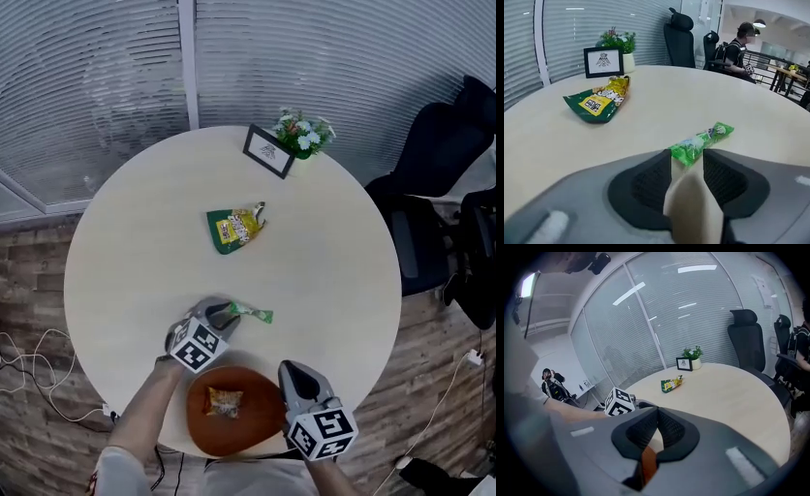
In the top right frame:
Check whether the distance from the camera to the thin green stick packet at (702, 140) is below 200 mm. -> yes
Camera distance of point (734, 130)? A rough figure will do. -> About 157 mm from the camera.
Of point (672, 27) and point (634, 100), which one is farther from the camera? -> My answer is point (672, 27).
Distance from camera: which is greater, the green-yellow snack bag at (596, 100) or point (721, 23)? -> Point (721, 23), I'd say.
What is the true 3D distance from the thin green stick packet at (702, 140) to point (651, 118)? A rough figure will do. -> Roughly 107 mm.
